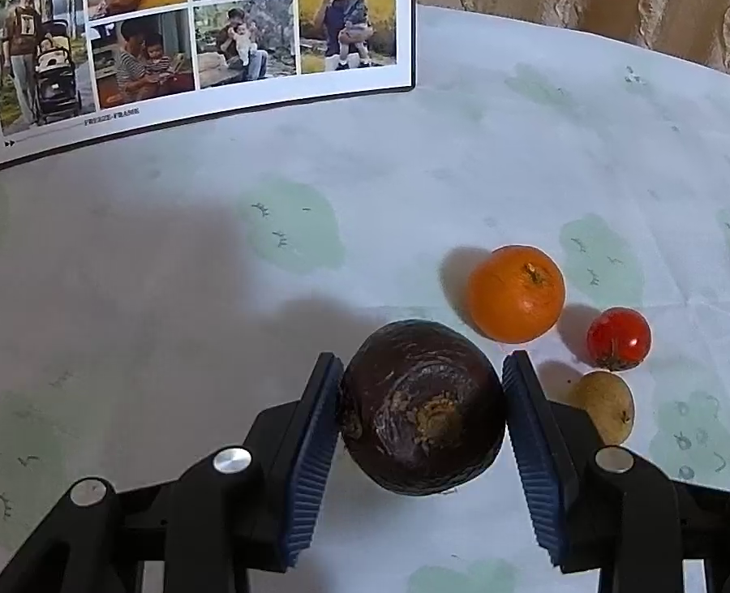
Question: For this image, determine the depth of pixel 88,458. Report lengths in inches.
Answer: 6.0 in.

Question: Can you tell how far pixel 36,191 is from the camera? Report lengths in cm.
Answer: 23.7 cm.

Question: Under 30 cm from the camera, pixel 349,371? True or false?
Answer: True.

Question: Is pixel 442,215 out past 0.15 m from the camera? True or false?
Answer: True.

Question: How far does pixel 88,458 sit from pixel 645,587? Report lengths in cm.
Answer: 17.0 cm.

